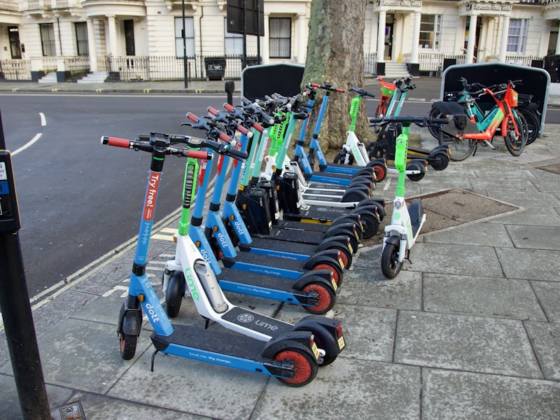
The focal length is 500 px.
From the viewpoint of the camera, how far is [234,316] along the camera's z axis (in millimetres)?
3576

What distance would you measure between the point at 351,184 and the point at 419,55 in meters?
29.8

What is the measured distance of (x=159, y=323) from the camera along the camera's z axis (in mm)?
3354

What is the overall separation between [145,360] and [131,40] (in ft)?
112

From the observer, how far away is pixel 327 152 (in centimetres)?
969

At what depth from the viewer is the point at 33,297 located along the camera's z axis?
175 inches

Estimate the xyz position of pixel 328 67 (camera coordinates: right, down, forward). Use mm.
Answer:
(941, -2761, 9645)

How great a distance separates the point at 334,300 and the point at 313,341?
0.81 meters

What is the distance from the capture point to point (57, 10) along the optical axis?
111 feet

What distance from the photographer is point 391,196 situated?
719 centimetres

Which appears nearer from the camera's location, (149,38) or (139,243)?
(139,243)

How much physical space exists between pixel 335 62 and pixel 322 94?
2.46 feet

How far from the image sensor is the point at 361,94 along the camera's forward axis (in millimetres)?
7973

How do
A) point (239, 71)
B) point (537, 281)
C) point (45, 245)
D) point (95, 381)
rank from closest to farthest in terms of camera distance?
point (95, 381)
point (537, 281)
point (45, 245)
point (239, 71)

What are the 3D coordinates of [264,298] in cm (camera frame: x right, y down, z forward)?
(-13, 75, 426)

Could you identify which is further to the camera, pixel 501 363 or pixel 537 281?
pixel 537 281

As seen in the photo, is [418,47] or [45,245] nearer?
[45,245]

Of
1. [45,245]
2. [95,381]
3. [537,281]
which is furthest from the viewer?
[45,245]

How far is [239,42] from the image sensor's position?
32.2 meters

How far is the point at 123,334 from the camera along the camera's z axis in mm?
3326

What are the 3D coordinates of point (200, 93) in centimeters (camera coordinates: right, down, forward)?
(-395, -580, 2466)

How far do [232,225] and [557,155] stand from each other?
302 inches

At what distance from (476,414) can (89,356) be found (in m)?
2.54
